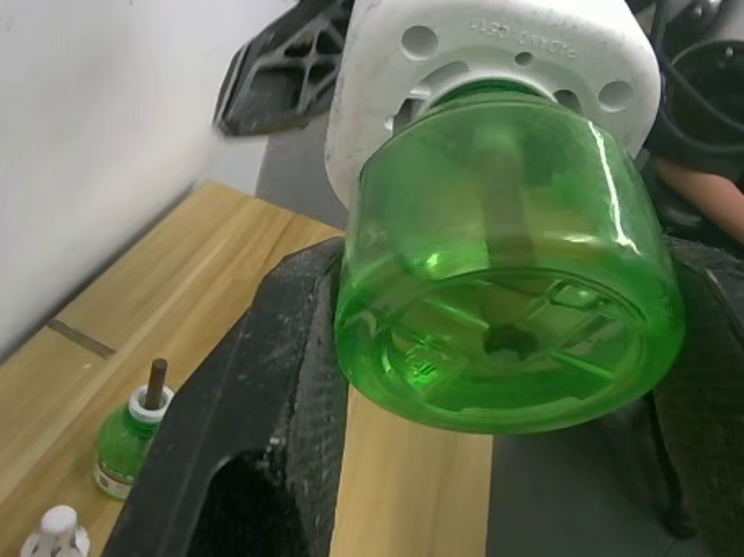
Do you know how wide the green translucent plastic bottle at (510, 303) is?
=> 4.0 cm.
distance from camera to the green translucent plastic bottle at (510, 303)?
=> 7.4 cm.
